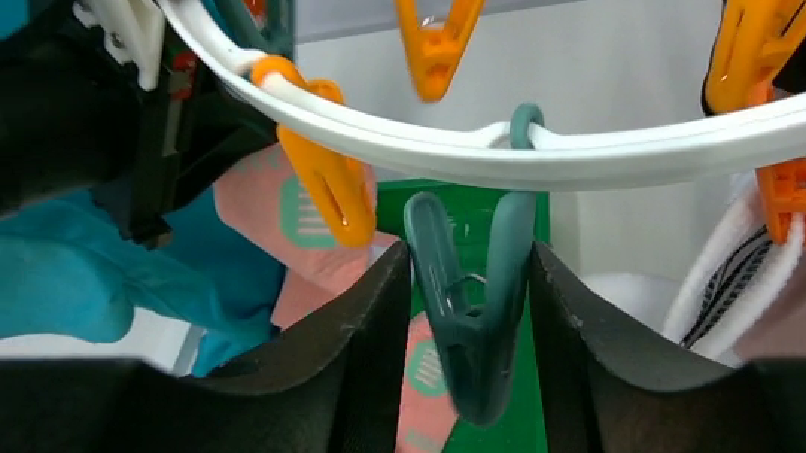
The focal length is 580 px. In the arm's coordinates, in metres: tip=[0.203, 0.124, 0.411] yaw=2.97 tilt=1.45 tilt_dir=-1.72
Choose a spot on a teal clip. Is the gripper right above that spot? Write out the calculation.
Teal clip: pixel (470, 340)
Where the gripper would land: (465, 258)
Gap right in the picture: about -0.001 m
Gap up in the picture: about -0.019 m
Picture right, in the arm's axes = (cos(yaw), sin(yaw)) = (cos(2.97), sin(2.97)) = (-0.985, 0.171)
Picture up, in the arm's axes = (-sin(yaw), cos(yaw)) = (-0.171, -0.985)
Move = gap right * picture right + gap up * picture up = -0.001 * (-0.985, 0.171) + (-0.019) * (-0.171, -0.985) = (0.004, 0.019) m
Target = tip + move = (0.203, 0.124) + (0.004, 0.019) = (0.207, 0.143) m
Length of the move = sqrt(0.004^2 + 0.019^2) = 0.019 m
Lined up (within 0.02 m)? 0.019 < 0.02, so yes
